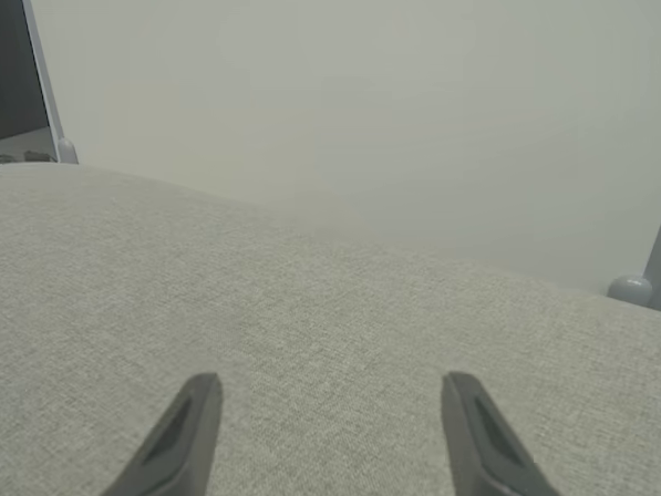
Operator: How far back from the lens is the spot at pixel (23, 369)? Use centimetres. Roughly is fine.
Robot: Around 19 cm.
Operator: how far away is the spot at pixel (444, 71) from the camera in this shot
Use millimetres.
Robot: Around 588 mm.
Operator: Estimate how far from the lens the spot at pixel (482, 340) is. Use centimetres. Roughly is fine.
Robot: Around 21 cm.
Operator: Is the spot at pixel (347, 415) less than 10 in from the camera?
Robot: Yes.
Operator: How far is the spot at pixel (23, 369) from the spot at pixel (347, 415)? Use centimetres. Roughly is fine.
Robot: Around 12 cm.
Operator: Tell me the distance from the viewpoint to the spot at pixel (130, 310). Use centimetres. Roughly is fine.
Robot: Around 23 cm.
